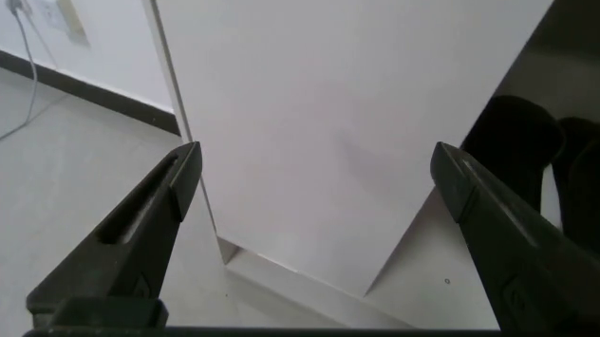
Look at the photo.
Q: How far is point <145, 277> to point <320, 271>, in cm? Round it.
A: Around 43 centimeters, point to point.
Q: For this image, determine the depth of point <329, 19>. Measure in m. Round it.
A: Maybe 0.21 meters.
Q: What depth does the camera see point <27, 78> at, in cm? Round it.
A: That's 102 centimeters.
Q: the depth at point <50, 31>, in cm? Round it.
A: About 83 centimeters.
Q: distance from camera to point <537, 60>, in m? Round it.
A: Somewhere near 0.43 meters.
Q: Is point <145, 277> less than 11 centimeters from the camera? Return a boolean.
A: True
